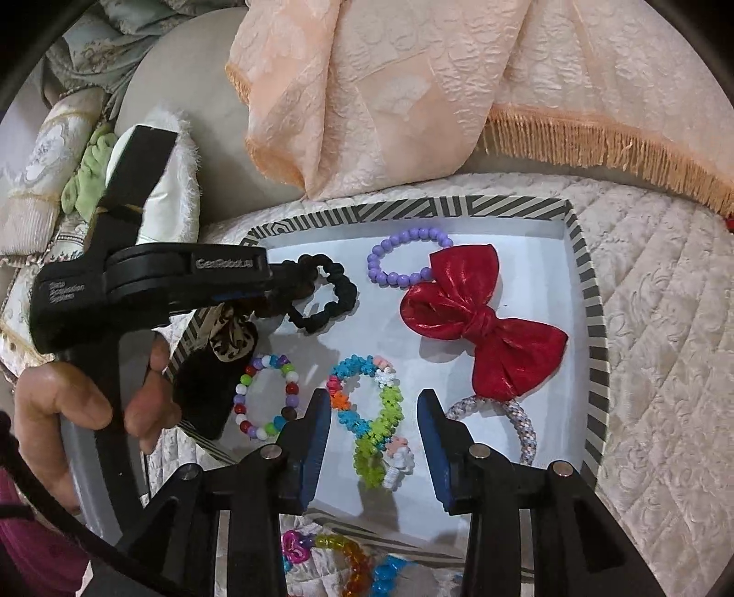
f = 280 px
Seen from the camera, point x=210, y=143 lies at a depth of 38cm.
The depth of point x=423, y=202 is 21cm.
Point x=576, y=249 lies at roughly 14cm from the camera.
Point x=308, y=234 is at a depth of 28cm.
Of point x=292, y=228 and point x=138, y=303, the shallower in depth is point x=138, y=303.
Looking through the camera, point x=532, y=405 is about 13cm away.
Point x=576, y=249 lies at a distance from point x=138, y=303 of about 23cm.
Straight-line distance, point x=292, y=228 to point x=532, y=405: 27cm.
